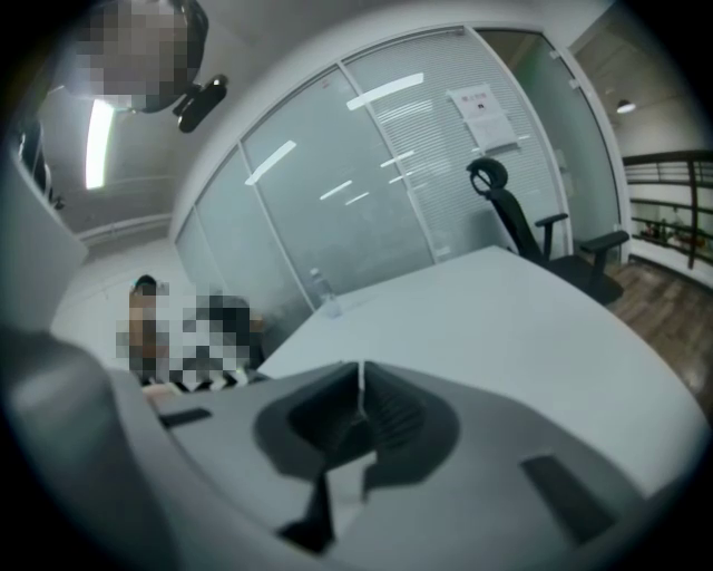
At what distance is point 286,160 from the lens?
3.538ft

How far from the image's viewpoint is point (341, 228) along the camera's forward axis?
3.799 ft

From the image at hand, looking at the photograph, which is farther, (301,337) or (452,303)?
(301,337)

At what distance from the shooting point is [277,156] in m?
1.08

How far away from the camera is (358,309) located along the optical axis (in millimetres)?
715

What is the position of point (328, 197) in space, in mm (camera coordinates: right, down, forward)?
(-227, -595, 1109)

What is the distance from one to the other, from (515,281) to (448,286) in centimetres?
21.8

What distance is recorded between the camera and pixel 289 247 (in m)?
1.33

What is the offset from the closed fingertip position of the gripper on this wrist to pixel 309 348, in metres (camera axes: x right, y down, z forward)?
(-0.175, 0.189, 0.456)

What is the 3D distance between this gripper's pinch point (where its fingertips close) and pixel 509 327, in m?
0.35

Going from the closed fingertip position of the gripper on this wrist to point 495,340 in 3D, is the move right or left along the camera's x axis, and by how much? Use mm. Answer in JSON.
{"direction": "right", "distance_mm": 268}

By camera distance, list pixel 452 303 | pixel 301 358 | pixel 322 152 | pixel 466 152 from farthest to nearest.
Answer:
pixel 322 152 → pixel 466 152 → pixel 301 358 → pixel 452 303

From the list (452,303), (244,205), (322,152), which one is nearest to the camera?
(452,303)

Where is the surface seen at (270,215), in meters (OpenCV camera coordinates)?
(-0.769, -0.561, 1.278)

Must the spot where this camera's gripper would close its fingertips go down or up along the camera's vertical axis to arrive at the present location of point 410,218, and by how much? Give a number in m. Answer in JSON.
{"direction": "up", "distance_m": 0.461}

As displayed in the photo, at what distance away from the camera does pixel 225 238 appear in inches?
59.07

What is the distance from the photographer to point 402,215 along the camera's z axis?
102.3 centimetres

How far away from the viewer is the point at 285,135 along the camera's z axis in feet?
3.30

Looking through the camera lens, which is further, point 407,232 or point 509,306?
point 407,232

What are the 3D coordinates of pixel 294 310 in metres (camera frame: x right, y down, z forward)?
(-0.632, 0.285, 1.544)

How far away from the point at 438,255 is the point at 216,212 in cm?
221.5

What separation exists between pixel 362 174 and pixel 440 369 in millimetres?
1139

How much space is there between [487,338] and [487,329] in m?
0.03

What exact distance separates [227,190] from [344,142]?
1283mm

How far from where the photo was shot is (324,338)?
58.8cm

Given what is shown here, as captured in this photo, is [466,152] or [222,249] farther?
[222,249]

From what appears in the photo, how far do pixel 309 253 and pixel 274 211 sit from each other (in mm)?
481
